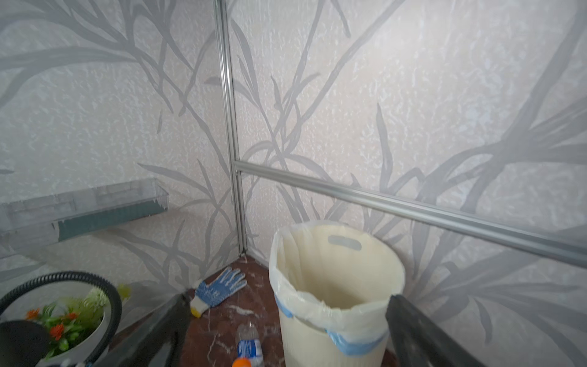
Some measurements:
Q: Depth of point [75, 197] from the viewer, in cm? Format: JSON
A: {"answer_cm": 55.3}
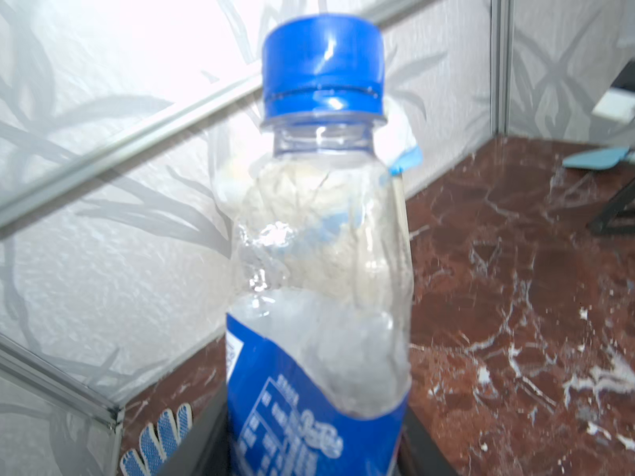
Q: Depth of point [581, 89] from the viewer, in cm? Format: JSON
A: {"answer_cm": 62.6}
